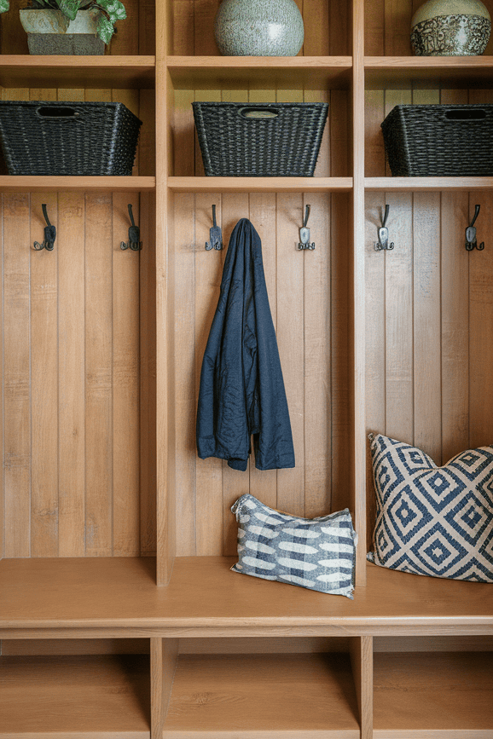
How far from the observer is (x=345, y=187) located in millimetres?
1864

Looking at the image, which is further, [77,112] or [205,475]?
[205,475]

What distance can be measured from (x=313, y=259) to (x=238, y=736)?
1433 millimetres

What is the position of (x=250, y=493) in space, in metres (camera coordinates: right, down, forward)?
(0.02, 0.42, 2.23)

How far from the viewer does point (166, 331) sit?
193 centimetres

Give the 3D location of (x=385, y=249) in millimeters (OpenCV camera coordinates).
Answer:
(462, -402, 2087)

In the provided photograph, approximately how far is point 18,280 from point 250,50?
1.07m

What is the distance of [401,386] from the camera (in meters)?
2.17

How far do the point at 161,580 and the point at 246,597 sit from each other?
0.27 metres

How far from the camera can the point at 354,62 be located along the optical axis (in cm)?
181

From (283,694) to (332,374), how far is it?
38.8 inches

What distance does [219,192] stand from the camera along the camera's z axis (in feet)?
6.89

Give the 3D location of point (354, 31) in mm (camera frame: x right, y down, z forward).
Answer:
(321, -1006, 1811)

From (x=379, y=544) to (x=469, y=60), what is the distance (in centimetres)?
151

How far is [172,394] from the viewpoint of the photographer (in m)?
2.10

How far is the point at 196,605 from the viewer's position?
189 cm

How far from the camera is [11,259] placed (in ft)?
7.14

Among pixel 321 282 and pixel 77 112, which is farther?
pixel 321 282

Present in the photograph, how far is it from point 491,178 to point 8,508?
6.25 ft

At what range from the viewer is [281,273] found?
2.15m
